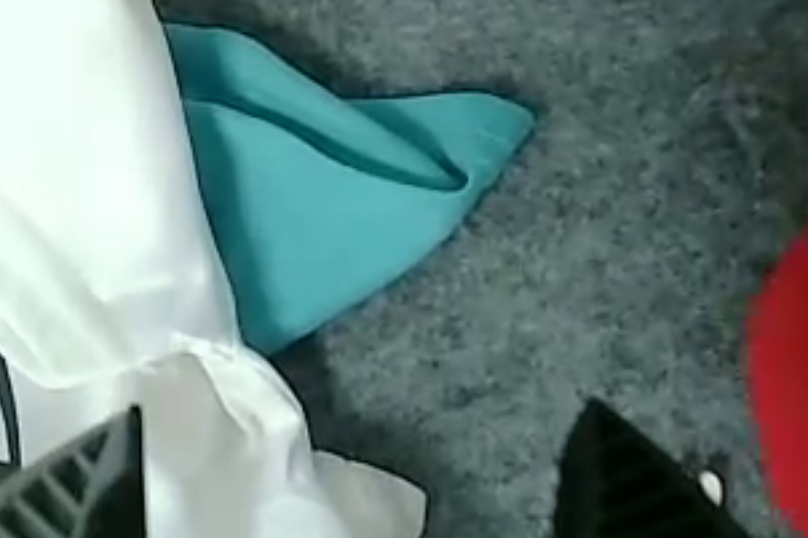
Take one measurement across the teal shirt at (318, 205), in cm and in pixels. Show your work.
Actual size ≈ 5.9 cm
Edge pixels: (283, 348), (345, 96)
Size in the image = √((345 - 283)² + (348 - 96)²) = 260 px
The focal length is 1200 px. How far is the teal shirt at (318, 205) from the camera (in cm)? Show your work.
Distance from the camera = focal length · actual size / size in the image = 1200 · 5.9 / 260 = 27.2 cm
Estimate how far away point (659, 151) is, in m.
0.266
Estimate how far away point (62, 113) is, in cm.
25.6
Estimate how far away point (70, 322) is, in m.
0.256
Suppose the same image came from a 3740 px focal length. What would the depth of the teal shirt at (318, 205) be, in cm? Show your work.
Distance from the camera = focal length · actual size / size in the image = 3740 · 5.9 / 260 = 84.9 cm
